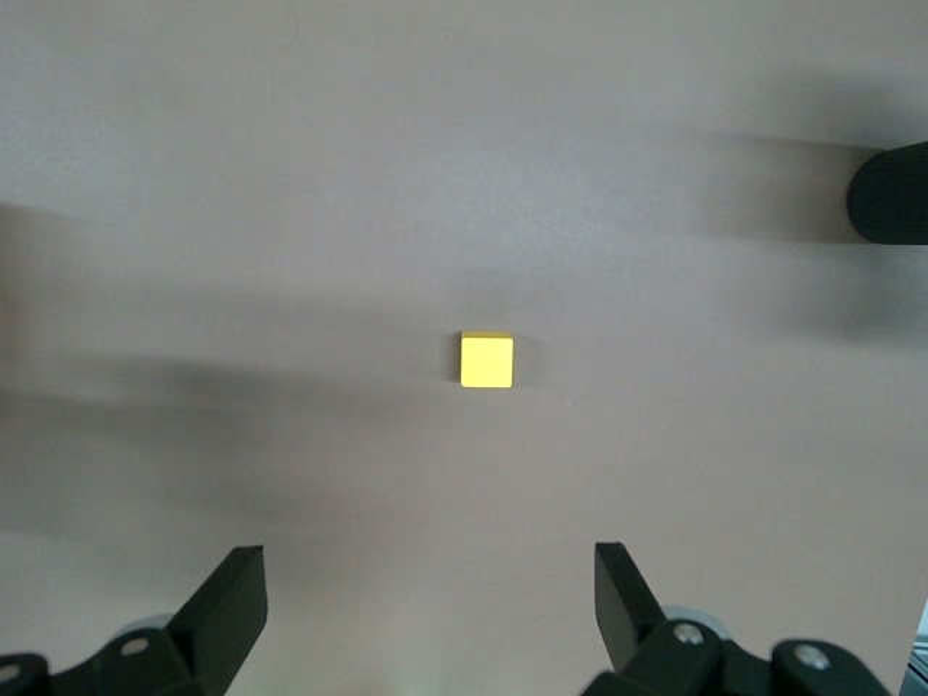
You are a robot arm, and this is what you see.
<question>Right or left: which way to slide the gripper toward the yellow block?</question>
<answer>Right</answer>
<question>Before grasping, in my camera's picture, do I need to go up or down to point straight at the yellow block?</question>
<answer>Up</answer>
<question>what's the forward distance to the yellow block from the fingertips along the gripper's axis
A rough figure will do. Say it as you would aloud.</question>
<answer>Thirty-nine centimetres</answer>
